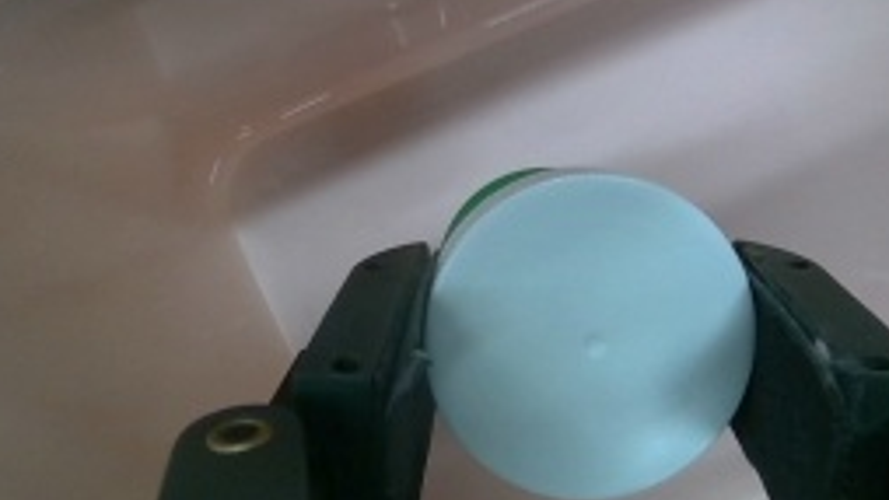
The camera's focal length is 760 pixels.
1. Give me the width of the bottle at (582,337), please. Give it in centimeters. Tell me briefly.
The physical width of the bottle at (582,337) comes out to 4.0 centimeters.
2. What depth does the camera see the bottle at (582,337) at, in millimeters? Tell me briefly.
From where the picture was taken, the bottle at (582,337) is about 91 millimeters away.
